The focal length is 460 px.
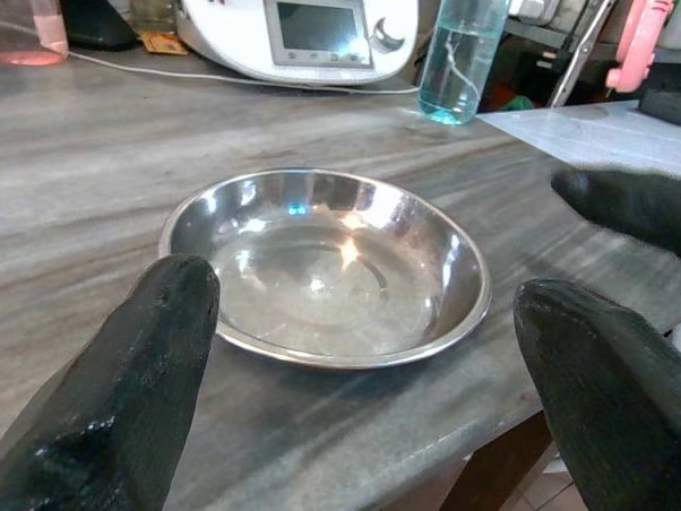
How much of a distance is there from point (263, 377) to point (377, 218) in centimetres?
12.9

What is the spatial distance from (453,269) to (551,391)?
159 millimetres

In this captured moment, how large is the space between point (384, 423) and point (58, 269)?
0.533 ft

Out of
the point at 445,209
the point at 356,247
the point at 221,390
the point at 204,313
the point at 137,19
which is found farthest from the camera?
the point at 137,19

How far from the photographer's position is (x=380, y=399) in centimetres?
18.3

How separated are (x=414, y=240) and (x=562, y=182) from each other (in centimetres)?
9.1

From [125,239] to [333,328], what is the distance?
0.119 metres

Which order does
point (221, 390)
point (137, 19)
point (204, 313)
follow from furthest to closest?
point (137, 19)
point (221, 390)
point (204, 313)

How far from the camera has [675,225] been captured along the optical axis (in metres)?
0.231

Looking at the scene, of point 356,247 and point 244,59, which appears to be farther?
point 244,59

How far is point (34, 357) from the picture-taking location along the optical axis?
0.564ft

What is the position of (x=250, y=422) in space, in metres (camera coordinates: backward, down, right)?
(-0.165, 0.060, -0.033)

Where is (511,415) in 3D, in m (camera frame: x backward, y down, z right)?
(-0.187, 0.065, 0.070)

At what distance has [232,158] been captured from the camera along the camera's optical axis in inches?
13.13

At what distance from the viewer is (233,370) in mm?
182

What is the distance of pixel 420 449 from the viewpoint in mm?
169

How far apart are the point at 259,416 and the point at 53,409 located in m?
0.118

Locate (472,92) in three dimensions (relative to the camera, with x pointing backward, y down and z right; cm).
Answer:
(-49.1, -17.4, 14.0)

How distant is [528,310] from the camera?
0.096 meters

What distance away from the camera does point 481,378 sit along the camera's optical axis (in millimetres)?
200

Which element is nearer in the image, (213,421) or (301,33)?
(213,421)

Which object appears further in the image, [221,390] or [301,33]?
[301,33]

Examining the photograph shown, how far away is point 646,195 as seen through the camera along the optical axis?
0.234m
